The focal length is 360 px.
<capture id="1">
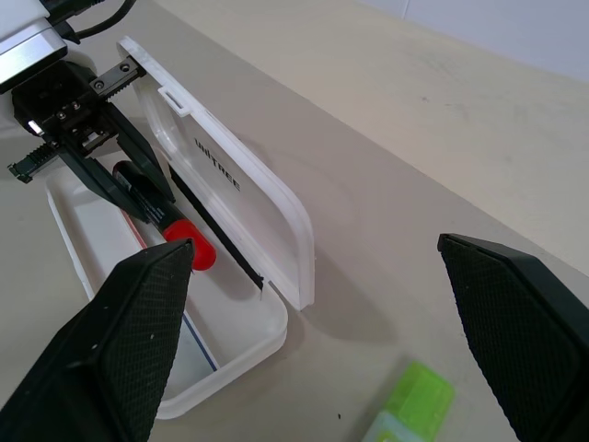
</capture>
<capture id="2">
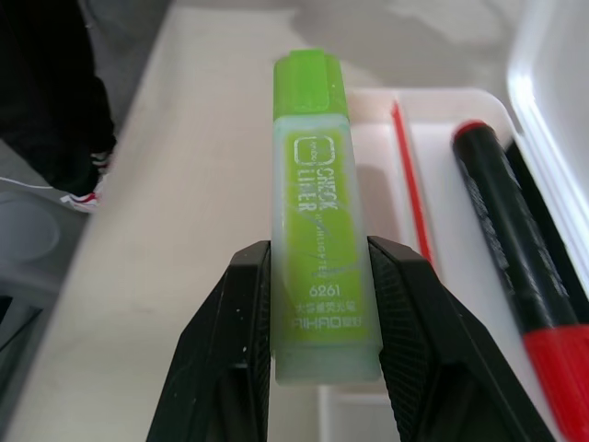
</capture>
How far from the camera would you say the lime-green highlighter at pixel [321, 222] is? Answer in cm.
approximately 9.1 cm
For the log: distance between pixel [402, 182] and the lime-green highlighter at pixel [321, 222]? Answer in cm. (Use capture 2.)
approximately 8.8 cm
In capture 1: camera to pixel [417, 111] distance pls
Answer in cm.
approximately 40.3 cm
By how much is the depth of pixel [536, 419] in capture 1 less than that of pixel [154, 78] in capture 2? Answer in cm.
14.7 cm
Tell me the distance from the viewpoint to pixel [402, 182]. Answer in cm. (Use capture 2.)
approximately 16.5 cm
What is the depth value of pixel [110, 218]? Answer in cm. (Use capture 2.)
approximately 16.2 cm
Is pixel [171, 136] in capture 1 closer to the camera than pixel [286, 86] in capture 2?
no
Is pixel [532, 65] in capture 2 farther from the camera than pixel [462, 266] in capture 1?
yes
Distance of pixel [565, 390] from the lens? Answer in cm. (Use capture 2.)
approximately 11.5 cm
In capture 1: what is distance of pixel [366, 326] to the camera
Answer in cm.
approximately 21.5 cm
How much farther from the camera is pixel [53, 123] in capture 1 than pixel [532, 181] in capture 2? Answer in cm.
4.3 cm
